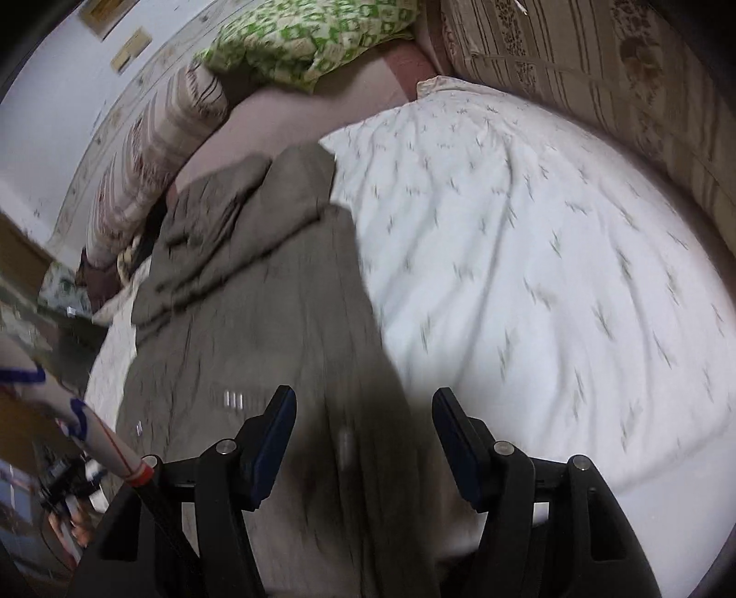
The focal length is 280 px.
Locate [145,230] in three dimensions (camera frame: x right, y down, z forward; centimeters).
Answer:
(-73.7, -29.6, 71.4)

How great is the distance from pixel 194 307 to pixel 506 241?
15.03 inches

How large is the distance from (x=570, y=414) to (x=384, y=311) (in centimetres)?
15.2

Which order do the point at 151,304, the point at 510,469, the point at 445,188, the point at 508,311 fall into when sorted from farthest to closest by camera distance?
the point at 151,304 > the point at 445,188 > the point at 508,311 > the point at 510,469

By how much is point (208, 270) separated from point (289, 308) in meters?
0.179

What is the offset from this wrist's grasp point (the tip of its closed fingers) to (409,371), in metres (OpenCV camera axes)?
(0.029, -0.001, 0.055)

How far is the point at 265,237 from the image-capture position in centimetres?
28.6

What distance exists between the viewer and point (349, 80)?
0.472 meters

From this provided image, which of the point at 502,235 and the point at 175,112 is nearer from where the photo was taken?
the point at 502,235

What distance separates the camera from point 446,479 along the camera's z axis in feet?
0.445

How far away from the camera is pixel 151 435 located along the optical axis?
252mm

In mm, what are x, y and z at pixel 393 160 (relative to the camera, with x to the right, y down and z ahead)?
(43, -218, 348)

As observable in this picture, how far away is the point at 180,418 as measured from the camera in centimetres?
23.9

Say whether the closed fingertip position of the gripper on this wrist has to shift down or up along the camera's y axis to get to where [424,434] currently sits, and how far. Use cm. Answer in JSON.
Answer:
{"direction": "down", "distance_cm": 3.3}

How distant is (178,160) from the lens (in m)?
0.561

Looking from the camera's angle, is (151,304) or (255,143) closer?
(151,304)

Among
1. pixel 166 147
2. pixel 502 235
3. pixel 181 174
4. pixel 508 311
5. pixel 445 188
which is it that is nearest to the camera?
pixel 508 311

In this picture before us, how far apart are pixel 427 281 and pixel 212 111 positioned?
2.299 feet

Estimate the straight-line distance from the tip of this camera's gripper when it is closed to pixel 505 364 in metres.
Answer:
0.083

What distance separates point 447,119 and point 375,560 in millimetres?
524

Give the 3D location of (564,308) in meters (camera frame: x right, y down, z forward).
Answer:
(0.127, -0.006, 0.146)

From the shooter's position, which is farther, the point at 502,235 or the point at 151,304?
the point at 151,304

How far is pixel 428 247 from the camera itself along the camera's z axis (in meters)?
0.230

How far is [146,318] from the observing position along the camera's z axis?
15.19 inches

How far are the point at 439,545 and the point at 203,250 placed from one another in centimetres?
39.8

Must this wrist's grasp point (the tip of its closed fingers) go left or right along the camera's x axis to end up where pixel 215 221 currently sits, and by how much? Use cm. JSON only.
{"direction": "left", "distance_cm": 19.2}

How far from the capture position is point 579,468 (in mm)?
56
